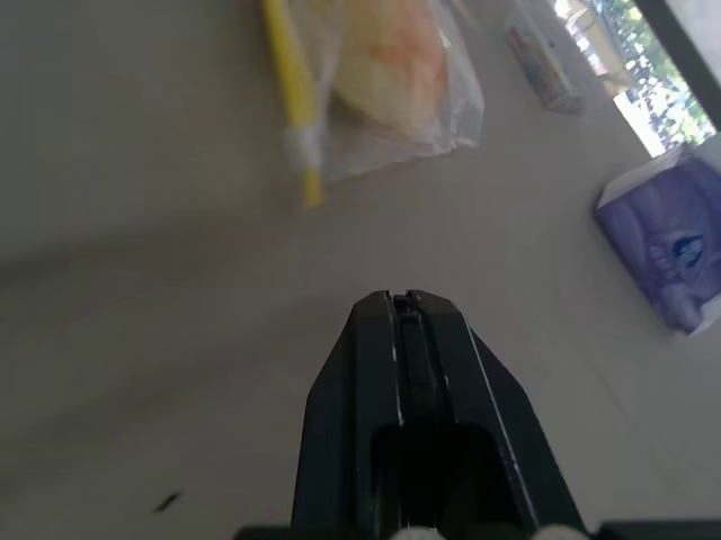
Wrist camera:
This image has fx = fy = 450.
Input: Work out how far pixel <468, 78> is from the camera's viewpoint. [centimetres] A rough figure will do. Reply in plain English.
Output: The range from the camera to pixel <468, 78> is 24 centimetres.
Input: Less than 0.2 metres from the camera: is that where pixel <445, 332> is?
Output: yep
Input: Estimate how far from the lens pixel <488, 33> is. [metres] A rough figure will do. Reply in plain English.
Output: The distance between the lens and pixel <488, 33> is 0.35 metres.
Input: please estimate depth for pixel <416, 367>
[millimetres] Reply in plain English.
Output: The camera is separated from pixel <416, 367> by 68 millimetres.
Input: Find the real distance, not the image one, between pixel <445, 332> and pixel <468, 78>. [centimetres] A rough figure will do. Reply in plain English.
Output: distance from pixel <445, 332> to pixel <468, 78> is roughly 21 centimetres
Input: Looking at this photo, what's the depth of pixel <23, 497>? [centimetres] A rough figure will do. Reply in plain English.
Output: Pixel <23, 497> lies at roughly 9 centimetres from the camera.
